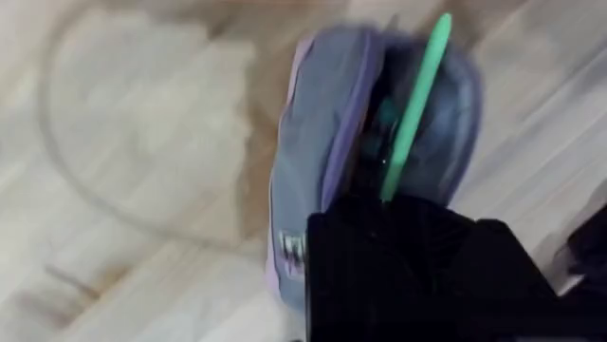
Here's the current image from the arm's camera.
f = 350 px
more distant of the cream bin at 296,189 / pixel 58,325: No cream bin in view.
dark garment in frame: No.
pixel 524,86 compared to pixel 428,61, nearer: pixel 428,61
